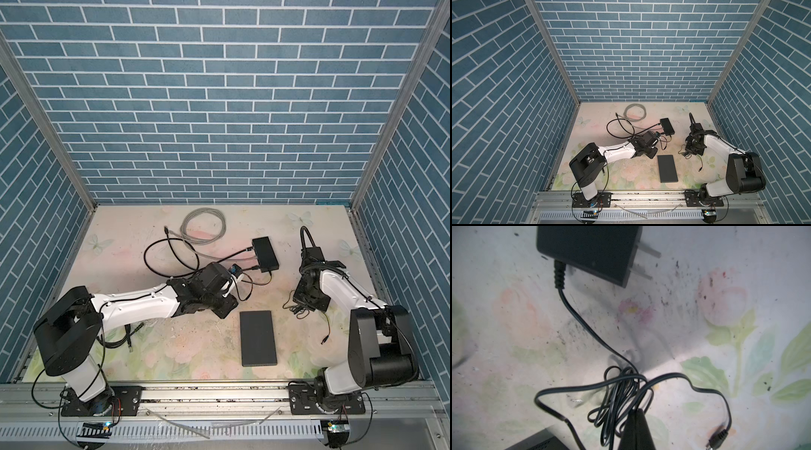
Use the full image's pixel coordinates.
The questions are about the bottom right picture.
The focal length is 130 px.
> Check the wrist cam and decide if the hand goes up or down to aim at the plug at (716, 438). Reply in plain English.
In the camera picture, the jaws need to travel toward the plug at (716, 438) by going down.
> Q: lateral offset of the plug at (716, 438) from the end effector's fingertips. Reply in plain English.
I need to move sideways to line up with the plug at (716, 438), and the move is 9.3cm to the right.
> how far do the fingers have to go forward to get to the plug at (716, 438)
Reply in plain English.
The along-axis distance from the fingertips to the plug at (716, 438) works out to 1.8cm.
